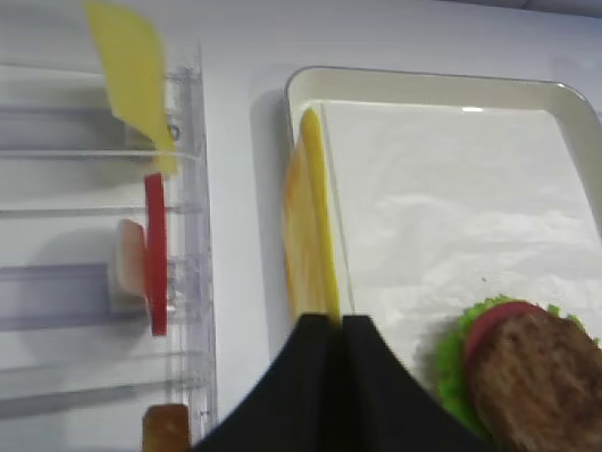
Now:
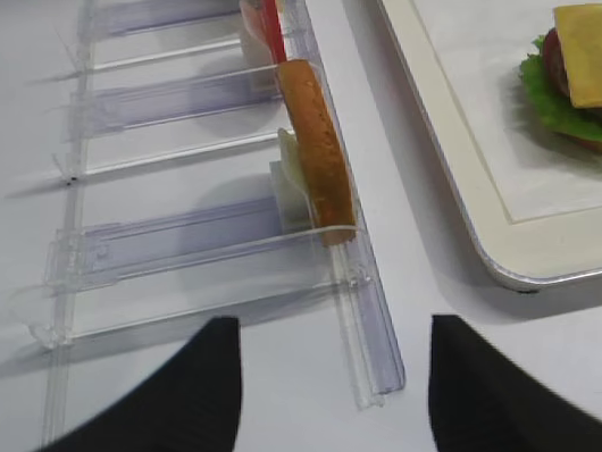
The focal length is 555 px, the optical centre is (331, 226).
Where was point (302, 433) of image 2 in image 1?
out of view
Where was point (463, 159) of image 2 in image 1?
out of view
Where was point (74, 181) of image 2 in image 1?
out of view
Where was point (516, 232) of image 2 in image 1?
out of view
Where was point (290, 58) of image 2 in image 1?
[172, 253]
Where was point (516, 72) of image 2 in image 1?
[436, 335]
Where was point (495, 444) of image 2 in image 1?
on the gripper
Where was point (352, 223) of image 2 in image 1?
out of view
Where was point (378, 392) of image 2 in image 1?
out of view
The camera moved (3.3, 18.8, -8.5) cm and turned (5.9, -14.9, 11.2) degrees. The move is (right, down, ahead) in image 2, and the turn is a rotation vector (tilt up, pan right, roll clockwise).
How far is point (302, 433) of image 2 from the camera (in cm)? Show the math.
Same point in image 1: out of view, so can't triangulate
Depth ~ 27.2 cm
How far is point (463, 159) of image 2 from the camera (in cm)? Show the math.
Same point in image 1: out of view, so can't triangulate
Depth ~ 35.3 cm
